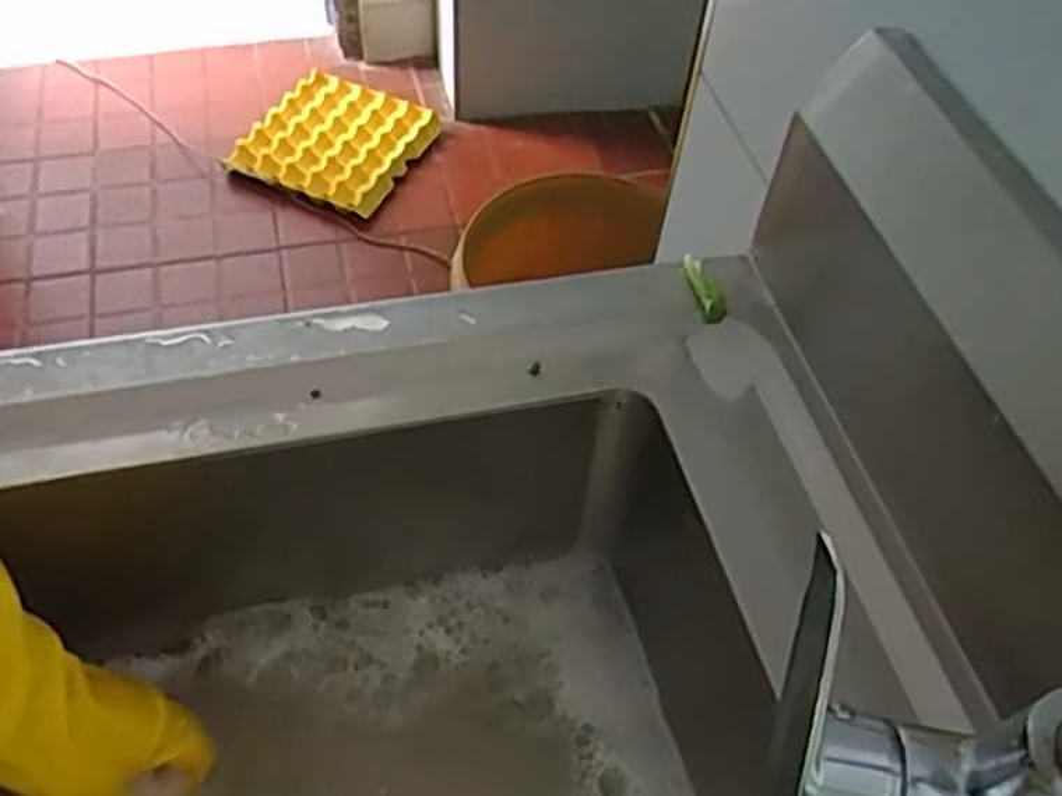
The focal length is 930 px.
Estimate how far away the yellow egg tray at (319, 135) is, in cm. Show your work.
Opposite edges: (225, 163), (441, 125)
Physical span ≈ 37.9 cm
Span in the image = √((441 − 225)² + (163 − 125)²) = 219 px
Distance = focal length × physical span ÷ span in the image = 930 × 37.9 ÷ 219 = 160.9 cm
